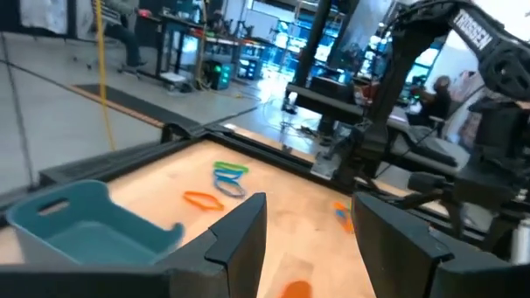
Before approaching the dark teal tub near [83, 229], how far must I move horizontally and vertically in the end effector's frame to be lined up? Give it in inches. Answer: left 10.0 in, down 5.6 in
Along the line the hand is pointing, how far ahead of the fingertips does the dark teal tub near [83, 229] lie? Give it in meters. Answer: 0.197 m
